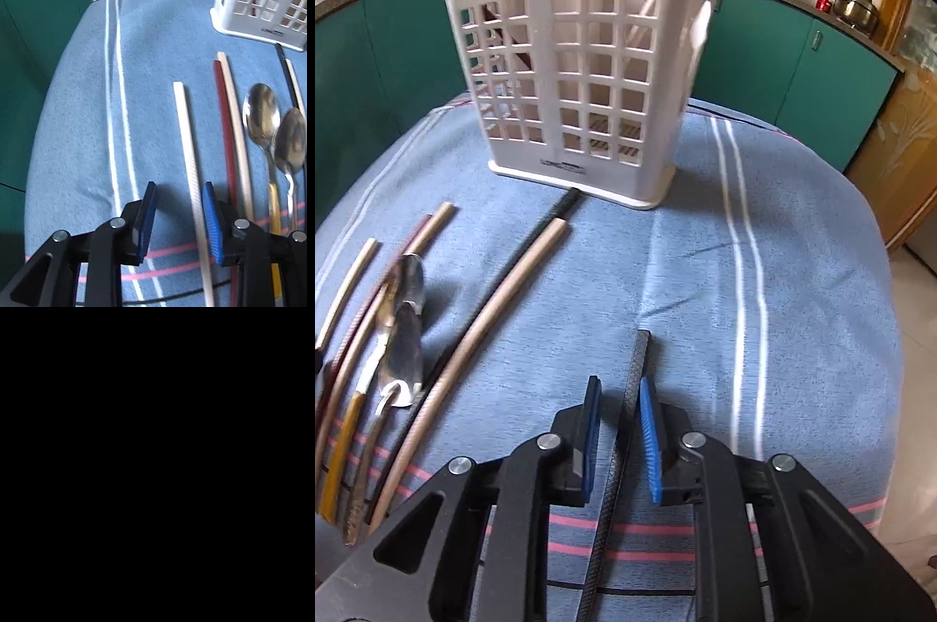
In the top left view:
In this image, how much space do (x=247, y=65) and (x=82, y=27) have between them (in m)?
0.206

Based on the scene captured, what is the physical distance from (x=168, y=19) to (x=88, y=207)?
22.0 cm

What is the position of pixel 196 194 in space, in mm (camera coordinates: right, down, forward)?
(30, 29, 132)

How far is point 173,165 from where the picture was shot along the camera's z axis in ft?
0.457

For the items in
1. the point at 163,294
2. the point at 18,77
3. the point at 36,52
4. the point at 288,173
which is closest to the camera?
the point at 163,294

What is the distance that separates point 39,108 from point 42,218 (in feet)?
1.841

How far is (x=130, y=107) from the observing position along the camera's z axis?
0.156m

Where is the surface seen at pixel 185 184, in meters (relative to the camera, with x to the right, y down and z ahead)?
(0.022, 0.022, 0.134)

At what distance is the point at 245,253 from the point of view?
0.060 m

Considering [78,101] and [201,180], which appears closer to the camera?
[201,180]

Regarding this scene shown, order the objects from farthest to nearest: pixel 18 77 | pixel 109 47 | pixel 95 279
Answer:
pixel 18 77, pixel 109 47, pixel 95 279

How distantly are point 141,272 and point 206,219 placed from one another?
5.8cm

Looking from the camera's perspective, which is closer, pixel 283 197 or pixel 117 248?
pixel 117 248

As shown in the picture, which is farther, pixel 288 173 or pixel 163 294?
pixel 288 173

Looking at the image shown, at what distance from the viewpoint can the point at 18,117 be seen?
45.9 cm

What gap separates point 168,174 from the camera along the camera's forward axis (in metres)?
0.137

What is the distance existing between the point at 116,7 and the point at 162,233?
0.271 m

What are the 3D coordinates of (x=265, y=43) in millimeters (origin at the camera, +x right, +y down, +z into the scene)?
(138, -139, 185)

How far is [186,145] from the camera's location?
0.470 feet

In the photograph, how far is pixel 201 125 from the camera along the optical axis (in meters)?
0.150

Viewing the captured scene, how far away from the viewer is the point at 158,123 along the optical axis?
15.1 cm

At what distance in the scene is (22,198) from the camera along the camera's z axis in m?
0.493

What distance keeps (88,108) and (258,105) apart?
0.465 feet
